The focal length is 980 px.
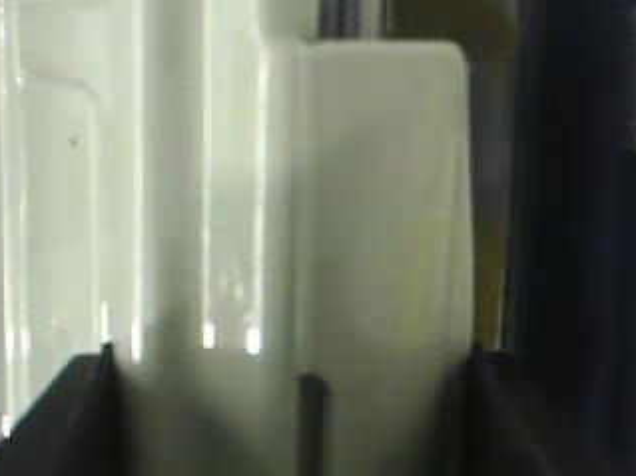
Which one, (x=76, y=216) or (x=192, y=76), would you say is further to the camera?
(x=76, y=216)

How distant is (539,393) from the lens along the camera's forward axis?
104 millimetres

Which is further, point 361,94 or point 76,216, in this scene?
point 76,216

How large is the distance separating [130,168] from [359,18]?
0.030 meters

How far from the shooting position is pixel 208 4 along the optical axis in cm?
9.6

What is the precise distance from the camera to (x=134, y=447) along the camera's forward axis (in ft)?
0.357

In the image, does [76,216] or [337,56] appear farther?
[76,216]

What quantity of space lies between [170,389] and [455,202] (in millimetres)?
36

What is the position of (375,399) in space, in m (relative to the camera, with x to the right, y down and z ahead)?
(0.006, 0.016, 0.098)

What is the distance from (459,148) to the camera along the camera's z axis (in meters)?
0.100

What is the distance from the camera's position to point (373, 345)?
0.319 ft

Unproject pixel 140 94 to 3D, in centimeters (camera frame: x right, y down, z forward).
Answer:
(-1.9, -1.5, 10.2)

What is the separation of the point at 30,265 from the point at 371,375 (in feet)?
0.207

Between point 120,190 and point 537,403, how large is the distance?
50 millimetres

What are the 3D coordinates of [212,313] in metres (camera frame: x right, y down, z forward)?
(-0.011, 0.008, 0.100)

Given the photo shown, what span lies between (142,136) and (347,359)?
32 mm

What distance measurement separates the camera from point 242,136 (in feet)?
0.309

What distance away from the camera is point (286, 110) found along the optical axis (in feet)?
0.298

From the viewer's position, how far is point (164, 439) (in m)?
0.105

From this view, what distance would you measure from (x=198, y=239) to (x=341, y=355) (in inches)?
0.75

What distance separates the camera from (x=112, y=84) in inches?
4.28
